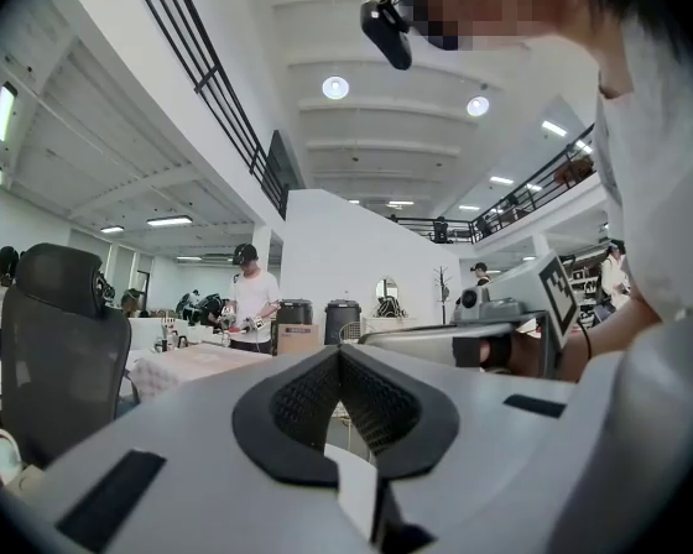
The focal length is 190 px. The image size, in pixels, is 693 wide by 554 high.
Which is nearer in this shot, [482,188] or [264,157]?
[264,157]

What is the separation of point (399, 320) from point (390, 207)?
499.4 centimetres

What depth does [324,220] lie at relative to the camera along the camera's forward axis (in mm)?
3778

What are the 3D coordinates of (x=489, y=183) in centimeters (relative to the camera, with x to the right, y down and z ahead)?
(489.9, -304.1, 499.5)

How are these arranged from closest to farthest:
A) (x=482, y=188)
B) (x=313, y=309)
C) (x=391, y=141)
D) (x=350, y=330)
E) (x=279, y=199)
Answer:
(x=350, y=330), (x=313, y=309), (x=279, y=199), (x=391, y=141), (x=482, y=188)

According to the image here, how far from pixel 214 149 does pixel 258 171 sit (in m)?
1.498

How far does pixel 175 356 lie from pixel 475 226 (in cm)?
712.0

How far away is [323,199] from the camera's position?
3.894 meters

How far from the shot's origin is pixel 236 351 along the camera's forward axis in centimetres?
119.0

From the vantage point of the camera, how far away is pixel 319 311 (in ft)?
11.011

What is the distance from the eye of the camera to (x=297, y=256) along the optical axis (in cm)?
358.7

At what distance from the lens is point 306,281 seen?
348.0 cm

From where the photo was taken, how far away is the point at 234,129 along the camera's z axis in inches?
72.89

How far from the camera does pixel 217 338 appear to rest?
214.6 centimetres

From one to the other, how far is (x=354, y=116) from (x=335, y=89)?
3.841 feet

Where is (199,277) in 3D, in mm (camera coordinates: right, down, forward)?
(-4315, 102, 4633)

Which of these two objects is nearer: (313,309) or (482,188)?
(313,309)

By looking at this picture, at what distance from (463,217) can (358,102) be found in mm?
5520

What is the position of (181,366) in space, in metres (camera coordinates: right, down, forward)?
(-0.869, 0.506, 0.751)

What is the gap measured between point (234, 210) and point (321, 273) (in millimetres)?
1993

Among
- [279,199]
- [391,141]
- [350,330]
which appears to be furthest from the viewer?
[391,141]

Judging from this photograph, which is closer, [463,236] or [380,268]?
[380,268]

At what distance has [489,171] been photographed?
4.444 m
